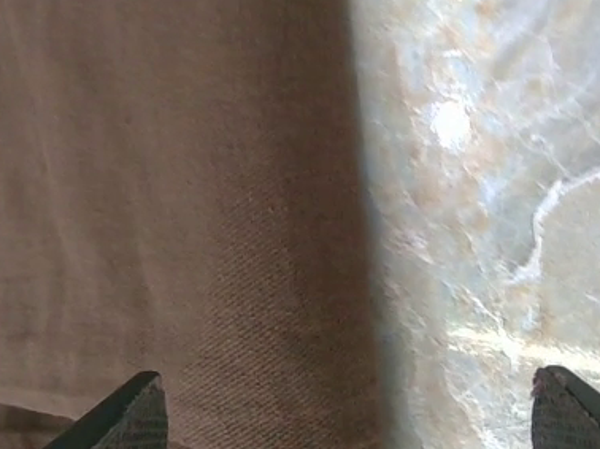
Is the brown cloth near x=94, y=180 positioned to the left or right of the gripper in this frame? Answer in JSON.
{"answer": "left"}
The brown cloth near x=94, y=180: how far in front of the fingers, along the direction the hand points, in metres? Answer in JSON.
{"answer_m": 0.095}
